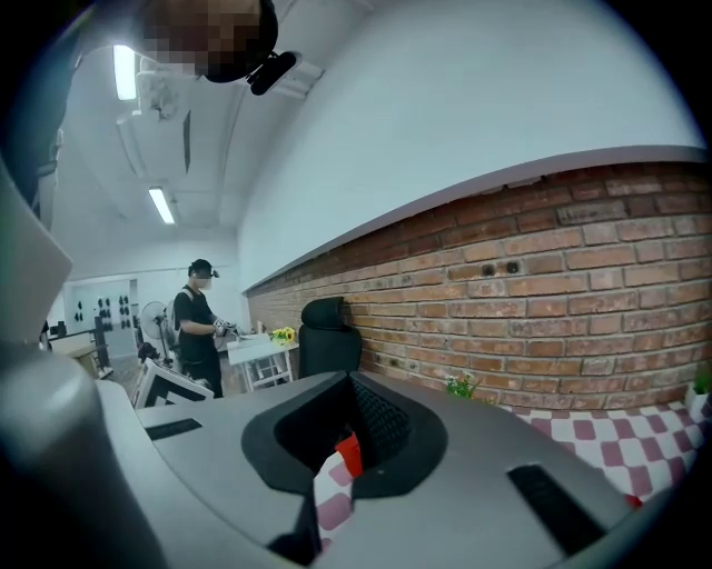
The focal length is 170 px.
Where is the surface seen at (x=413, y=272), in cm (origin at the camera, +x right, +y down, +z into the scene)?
(23.1, -6.8, 60.8)

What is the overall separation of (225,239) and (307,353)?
13.254 ft

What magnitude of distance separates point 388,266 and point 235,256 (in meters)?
4.143

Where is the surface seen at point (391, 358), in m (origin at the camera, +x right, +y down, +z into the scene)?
(0.177, 0.304, 0.714)

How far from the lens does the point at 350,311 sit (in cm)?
89.0

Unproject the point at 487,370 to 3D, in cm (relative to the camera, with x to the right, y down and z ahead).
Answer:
(43.6, 25.6, 42.1)

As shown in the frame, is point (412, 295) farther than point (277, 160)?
No

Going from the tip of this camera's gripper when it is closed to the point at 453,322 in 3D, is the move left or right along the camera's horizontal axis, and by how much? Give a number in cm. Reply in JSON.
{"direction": "right", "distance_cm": 34.8}

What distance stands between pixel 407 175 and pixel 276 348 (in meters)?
1.468

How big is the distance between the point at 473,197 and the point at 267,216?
1.676 metres

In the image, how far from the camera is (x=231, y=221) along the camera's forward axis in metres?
3.274

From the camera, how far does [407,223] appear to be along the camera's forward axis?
601 millimetres

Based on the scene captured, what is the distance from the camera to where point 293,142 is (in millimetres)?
1011

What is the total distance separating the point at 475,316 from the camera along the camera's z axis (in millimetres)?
454

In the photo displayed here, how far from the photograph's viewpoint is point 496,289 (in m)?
0.403

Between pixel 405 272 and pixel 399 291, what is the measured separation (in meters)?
0.079

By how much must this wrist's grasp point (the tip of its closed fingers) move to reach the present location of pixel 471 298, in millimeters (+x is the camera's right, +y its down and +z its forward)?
(381, -29, 355)

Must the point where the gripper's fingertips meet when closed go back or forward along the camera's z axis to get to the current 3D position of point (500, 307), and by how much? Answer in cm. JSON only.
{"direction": "forward", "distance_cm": 29.1}

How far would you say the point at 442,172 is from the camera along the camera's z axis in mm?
358

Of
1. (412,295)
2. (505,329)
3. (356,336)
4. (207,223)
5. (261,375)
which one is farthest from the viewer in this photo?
(207,223)

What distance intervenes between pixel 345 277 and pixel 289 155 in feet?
3.597

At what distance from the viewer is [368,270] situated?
2.532ft

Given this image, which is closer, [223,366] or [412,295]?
[412,295]

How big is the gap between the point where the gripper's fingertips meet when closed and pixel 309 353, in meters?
0.929

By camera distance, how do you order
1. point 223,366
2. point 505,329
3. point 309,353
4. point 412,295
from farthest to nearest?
point 223,366 > point 309,353 > point 412,295 > point 505,329

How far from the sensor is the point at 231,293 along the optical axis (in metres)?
3.407

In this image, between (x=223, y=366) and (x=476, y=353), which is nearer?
(x=476, y=353)
